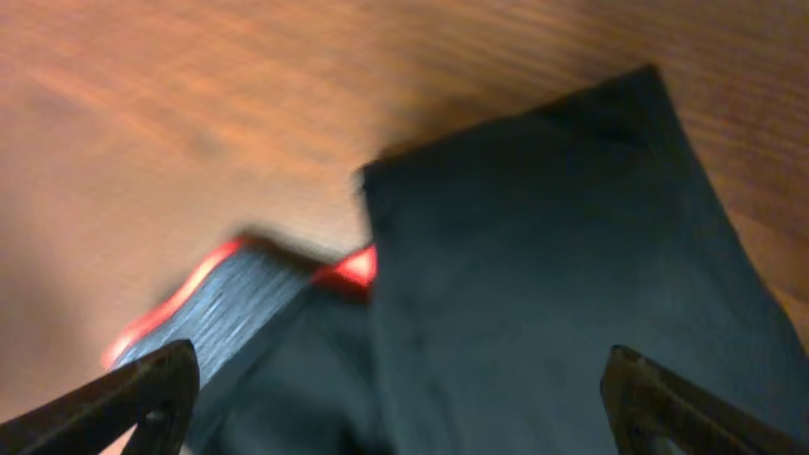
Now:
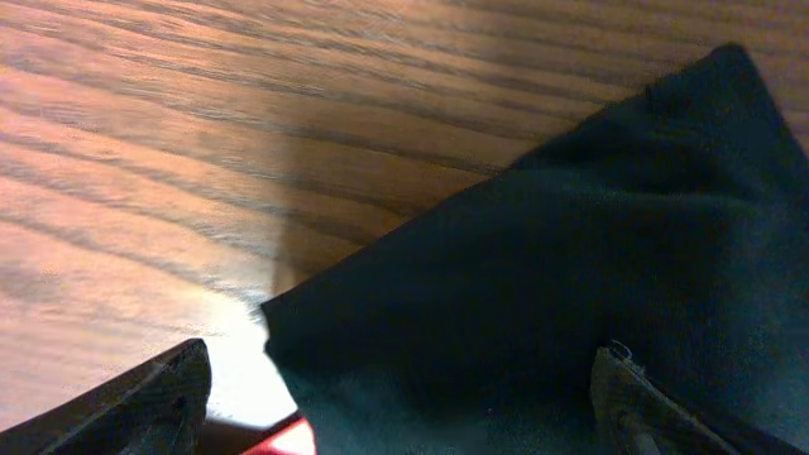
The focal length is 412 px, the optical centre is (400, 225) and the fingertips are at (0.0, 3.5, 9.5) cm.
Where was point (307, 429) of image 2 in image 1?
[373, 251]
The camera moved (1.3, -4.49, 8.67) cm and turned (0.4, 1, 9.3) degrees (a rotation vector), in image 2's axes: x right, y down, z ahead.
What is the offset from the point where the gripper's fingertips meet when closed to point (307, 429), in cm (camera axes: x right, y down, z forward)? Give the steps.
In image 1: (373, 251)
Lens distortion: small
Corrected for the turn = (373, 251) rotated by (-0.4, -1, -9.3) degrees = (371, 259)
Shift in y = 259 - 429 = -170 px
Pixels from centre = 259 - 225 = 34 px
Depth = (focal length · move down - pixels from centre · move ahead) / shift = (412 · (-4.49) - 34 · 8.67) / (-170) = (-1849.88 - 294.78) / (-170) = -2144.66 / (-170) = 12.6 cm
Right of the camera = (x - centre x) · depth / focal length = (307 - 400) · 12.6 / 412 = -2.8 cm
Down from the camera = (y - centre y) · depth / focal length = (429 - 225) · 12.6 / 412 = 6.2 cm
Offset = (right, down, depth) - fingertips = (-2.8, 6.2, 12.6) - (0.0, 3.5, 9.5) = (-2.8, 2.7, 3.1) cm
Is that point where the fingertips would close? no
